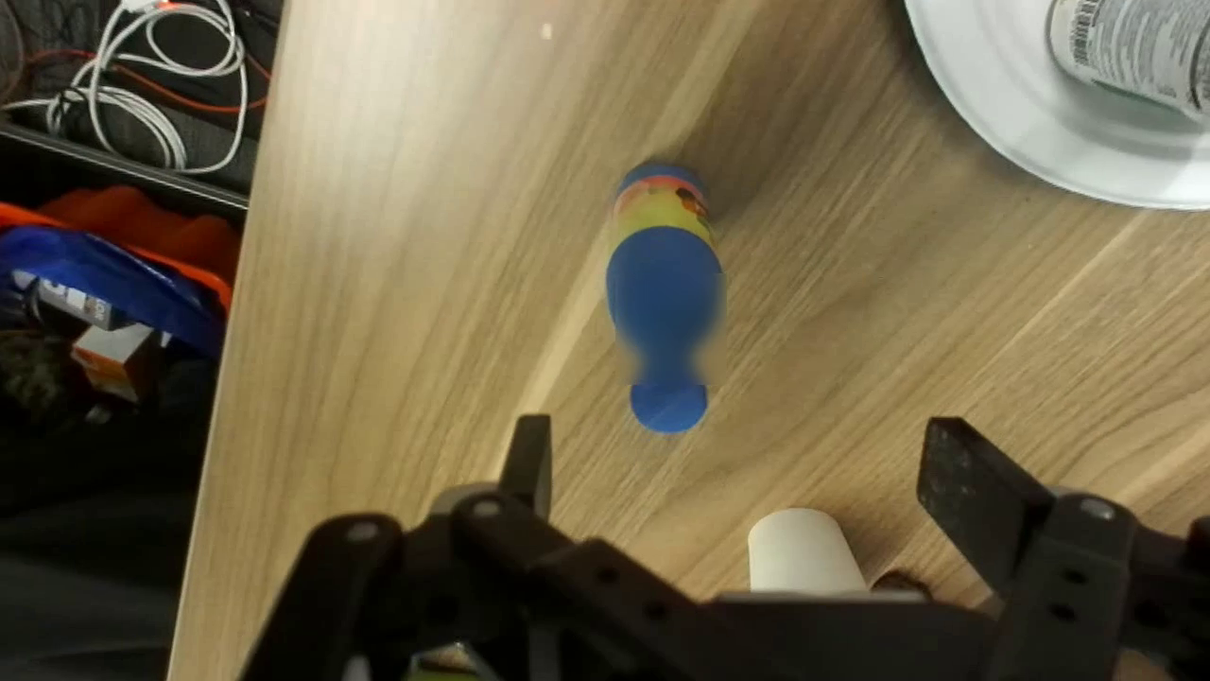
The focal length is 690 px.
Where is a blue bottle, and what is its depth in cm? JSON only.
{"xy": [665, 285], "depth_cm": 17.8}
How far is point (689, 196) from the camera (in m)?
0.21
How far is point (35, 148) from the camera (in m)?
1.33
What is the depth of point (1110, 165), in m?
0.21
